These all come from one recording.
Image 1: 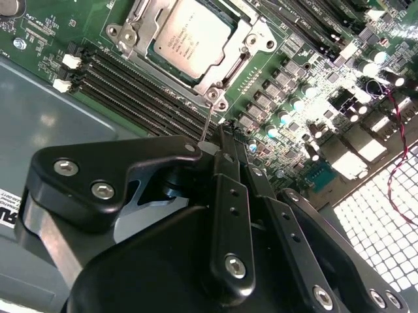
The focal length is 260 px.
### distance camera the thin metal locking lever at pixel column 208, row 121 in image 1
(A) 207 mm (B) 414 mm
(A)

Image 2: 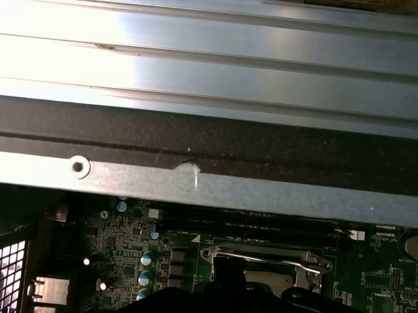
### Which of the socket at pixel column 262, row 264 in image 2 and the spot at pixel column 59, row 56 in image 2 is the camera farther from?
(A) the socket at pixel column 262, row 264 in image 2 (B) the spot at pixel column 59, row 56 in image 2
(B)

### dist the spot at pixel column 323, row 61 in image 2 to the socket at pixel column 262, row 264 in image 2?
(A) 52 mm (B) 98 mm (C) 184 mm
(C)

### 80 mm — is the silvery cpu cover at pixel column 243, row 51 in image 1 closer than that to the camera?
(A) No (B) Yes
(A)

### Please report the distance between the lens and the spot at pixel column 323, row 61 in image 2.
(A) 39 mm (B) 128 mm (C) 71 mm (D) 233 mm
(D)

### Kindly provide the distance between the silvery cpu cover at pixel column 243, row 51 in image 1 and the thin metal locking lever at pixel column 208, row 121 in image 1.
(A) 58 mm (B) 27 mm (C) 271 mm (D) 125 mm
(A)

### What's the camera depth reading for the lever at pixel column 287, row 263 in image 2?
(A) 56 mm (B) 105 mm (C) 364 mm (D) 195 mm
(D)

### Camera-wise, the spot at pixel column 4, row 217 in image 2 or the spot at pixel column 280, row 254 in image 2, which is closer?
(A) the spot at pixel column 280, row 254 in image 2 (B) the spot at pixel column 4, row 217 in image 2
(B)

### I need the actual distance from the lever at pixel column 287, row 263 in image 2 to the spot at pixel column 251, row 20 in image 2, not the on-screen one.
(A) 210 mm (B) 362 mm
(A)

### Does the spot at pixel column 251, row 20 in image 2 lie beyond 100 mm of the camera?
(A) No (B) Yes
(B)

